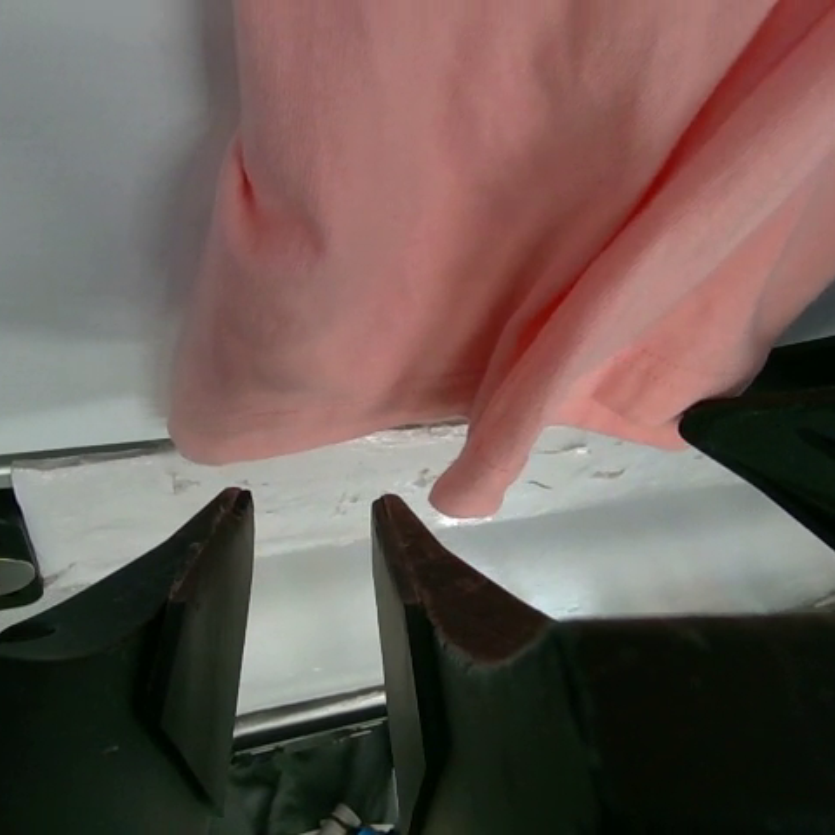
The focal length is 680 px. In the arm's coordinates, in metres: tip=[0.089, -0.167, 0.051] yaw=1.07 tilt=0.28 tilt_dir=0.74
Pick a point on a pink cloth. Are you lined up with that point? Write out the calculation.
Pink cloth: at (475, 228)
Going straight down, the gripper lands at: (284, 398)
Gap right in the image ~ 0.047 m
Gap up in the image ~ 0.035 m
Image right, in the arm's axes = (cos(yaw), sin(yaw)) = (cos(1.07), sin(1.07)) = (0.480, 0.877)
Image up, in the arm's axes = (-sin(yaw), cos(yaw)) = (-0.877, 0.480)
Move = gap right * image right + gap up * image up = 0.047 * (0.480, 0.877) + 0.035 * (-0.877, 0.480) = (-0.008, 0.058) m
New position = tip + move = (0.089, -0.167) + (-0.008, 0.058) = (0.081, -0.109) m
Distance to move = sqrt((-0.008)**2 + 0.058**2) = 0.059 m
Lined up (within 0.02 m)? 0.059 >= 0.02, so no
